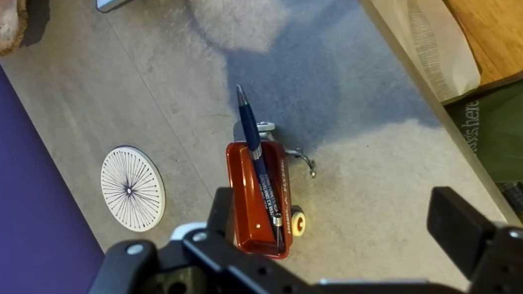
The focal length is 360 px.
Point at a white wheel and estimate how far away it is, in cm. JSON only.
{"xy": [298, 220], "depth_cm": 32.2}
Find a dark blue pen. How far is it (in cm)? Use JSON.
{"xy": [247, 119], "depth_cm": 27.6}
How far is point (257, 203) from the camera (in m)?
0.308
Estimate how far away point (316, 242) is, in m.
0.328
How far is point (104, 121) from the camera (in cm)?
44.2
